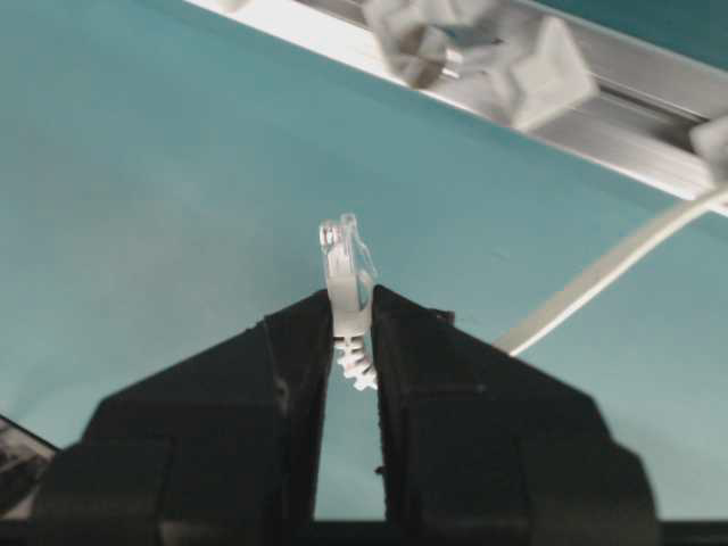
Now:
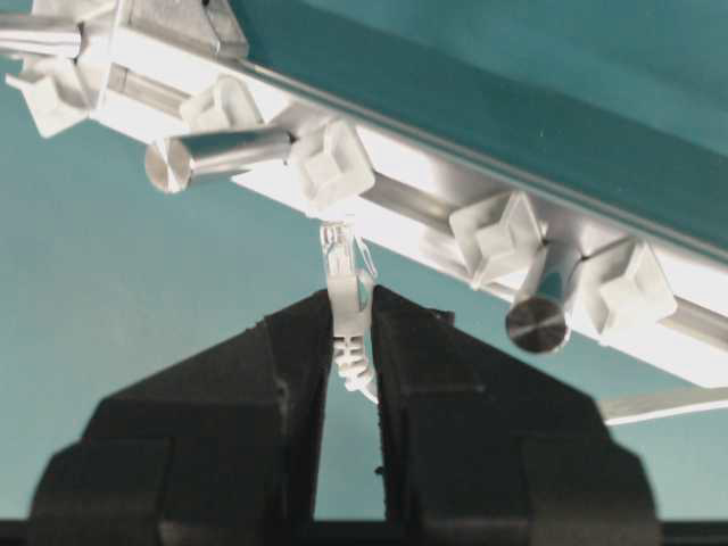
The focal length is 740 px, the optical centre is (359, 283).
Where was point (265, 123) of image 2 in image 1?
out of view
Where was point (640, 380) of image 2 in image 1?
[574, 194]
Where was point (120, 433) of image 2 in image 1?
on the gripper
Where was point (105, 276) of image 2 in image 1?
[47, 119]
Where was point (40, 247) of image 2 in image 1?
out of view
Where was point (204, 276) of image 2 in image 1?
[143, 113]
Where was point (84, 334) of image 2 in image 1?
[30, 182]
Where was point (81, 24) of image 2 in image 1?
out of view
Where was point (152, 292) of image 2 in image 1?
[94, 133]
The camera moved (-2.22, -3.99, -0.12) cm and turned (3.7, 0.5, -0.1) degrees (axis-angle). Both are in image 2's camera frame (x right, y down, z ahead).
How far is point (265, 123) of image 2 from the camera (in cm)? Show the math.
Match in image 1: out of view, so can't triangulate
Estimated depth ~ 20.0 cm
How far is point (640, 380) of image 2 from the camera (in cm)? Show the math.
Match in image 1: (574, 194)
Lens distortion: small
With the camera's turn undone = (574, 194) rotated by (-3.7, -0.5, 0.1) degrees = (566, 243)
Parallax in y = 243 - 380 = -137 px
Pixels from centre = 243 - 283 = -40 px
Depth = (focal length * move down - pixels from centre * move ahead) / parallax = (740 * (-3.99) - (-40) * (-0.12)) / (-137) = (-2952.6 - 4.8) / (-137) = -2957.4 / (-137) = 21.6 cm
